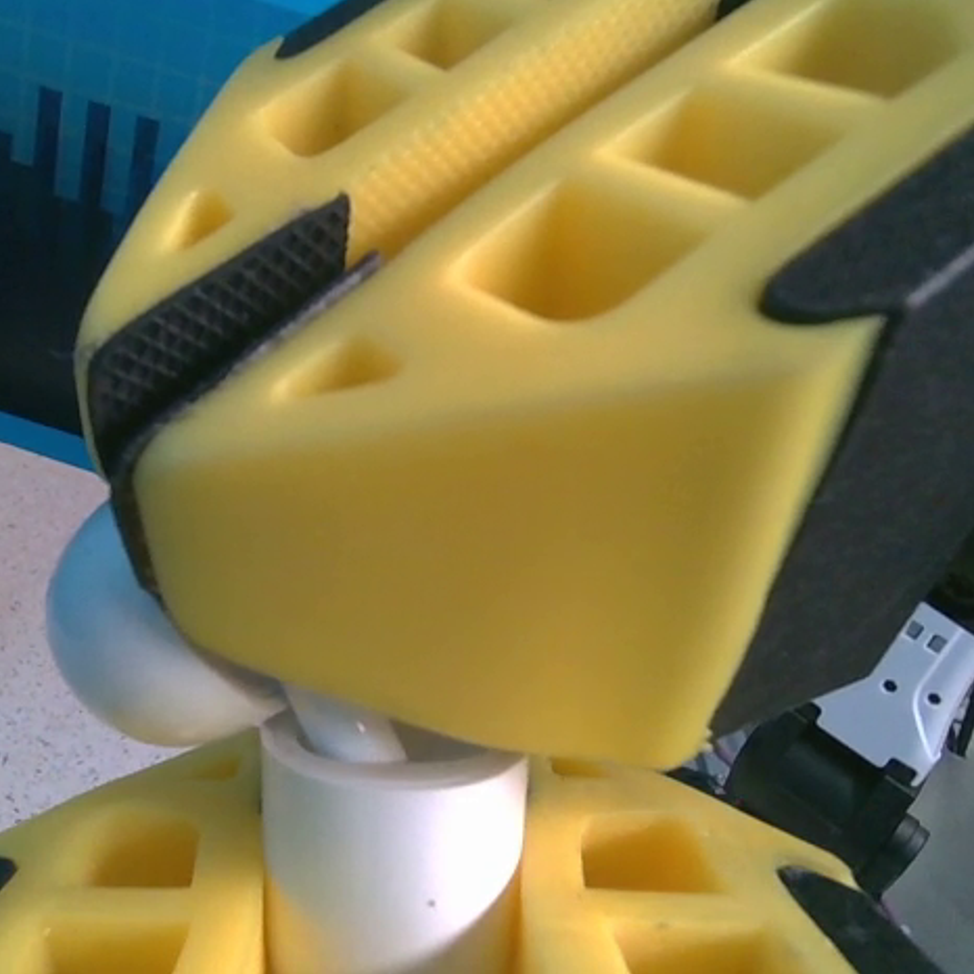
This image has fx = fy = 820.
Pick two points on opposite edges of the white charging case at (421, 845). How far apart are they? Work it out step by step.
True size ≈ 2.0 cm
Edges: (264, 845), (523, 845)
Size in the image = 523 - 264 = 259 px
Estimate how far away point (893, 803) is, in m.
0.383
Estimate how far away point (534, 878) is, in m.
0.060
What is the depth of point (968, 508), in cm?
5.7
